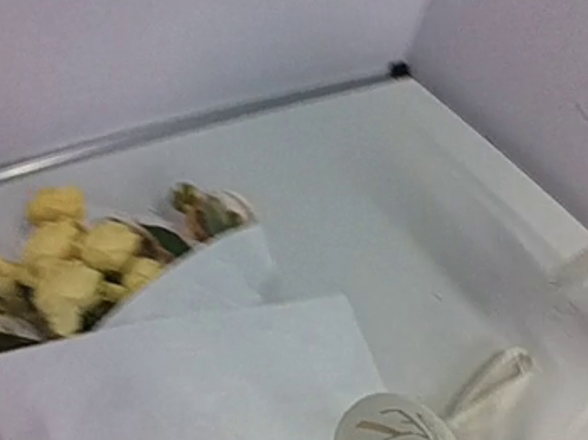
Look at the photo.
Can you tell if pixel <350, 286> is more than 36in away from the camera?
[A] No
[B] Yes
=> [A]
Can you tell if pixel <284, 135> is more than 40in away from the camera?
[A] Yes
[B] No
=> [B]
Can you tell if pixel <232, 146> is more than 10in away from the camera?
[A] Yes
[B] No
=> [A]
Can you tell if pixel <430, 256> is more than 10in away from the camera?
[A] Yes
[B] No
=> [A]
